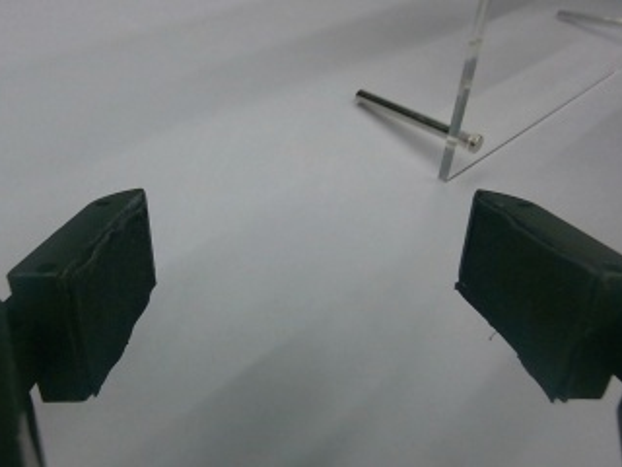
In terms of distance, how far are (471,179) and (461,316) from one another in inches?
2.98

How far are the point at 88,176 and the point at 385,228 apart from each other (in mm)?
127

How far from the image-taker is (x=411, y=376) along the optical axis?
0.131 metres

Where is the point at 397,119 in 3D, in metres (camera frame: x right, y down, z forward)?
(0.045, -0.060, 0.225)

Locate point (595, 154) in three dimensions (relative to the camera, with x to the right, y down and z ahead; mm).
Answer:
(142, -40, 220)

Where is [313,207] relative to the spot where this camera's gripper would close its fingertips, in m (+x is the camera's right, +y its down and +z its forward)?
(0.004, -0.006, 0.067)

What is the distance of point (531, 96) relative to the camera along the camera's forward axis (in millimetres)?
254

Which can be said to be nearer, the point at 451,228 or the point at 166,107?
the point at 451,228

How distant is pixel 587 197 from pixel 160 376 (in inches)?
7.62

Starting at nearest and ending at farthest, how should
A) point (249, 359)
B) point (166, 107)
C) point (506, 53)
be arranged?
point (249, 359) → point (166, 107) → point (506, 53)

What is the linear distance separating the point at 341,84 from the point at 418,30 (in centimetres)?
10.4

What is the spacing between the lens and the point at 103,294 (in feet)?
0.251

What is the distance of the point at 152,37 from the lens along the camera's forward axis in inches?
10.34

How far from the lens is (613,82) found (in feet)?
0.909

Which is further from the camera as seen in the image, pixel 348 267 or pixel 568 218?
pixel 568 218

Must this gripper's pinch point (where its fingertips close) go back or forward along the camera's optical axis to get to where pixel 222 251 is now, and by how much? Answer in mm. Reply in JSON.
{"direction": "forward", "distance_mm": 47}

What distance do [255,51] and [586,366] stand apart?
0.243 meters

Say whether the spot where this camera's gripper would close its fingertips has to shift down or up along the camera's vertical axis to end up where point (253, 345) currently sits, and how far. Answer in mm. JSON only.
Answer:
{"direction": "down", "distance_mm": 40}

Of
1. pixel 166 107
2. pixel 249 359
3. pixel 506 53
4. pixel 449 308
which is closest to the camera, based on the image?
pixel 249 359

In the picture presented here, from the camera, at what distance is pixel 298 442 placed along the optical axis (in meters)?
0.114

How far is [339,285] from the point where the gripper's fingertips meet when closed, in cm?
5.0

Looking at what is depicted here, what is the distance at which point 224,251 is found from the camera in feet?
0.507

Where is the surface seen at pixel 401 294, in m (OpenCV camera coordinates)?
(0.031, 0.021, 0.151)

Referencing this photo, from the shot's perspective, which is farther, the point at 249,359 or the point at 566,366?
the point at 249,359

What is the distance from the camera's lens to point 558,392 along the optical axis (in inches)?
3.17

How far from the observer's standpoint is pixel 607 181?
8.13 inches

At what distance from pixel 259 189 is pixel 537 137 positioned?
150mm
